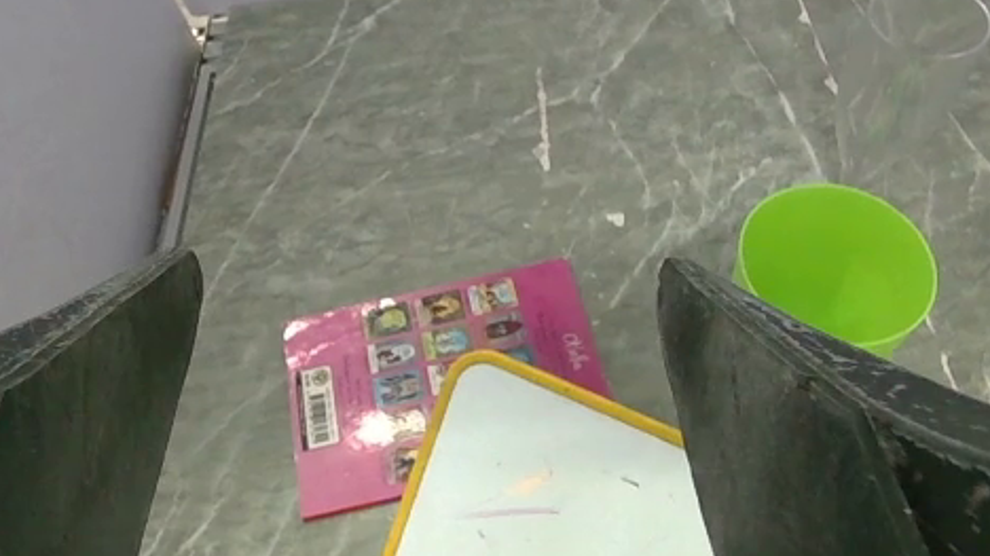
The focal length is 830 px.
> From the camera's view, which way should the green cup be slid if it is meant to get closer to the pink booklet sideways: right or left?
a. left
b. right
a
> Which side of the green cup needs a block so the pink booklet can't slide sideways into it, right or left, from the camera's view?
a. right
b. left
b
